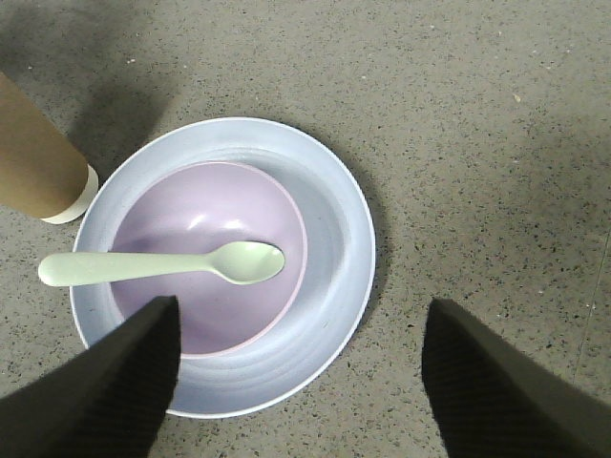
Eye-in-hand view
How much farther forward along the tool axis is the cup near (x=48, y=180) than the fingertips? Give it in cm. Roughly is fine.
23 centimetres

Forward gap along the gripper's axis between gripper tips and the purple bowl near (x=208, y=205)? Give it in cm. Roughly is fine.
23 centimetres

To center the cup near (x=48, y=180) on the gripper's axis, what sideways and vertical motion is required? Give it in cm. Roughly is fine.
left 18 centimetres, down 3 centimetres

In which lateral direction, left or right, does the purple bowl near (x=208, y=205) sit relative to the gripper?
left

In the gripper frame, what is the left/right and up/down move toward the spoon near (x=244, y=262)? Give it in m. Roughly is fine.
left 0.04 metres, down 0.08 metres

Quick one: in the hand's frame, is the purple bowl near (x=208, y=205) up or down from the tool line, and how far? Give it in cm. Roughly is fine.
down 5 centimetres

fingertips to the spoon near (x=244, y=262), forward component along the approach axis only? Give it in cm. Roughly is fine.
20 centimetres

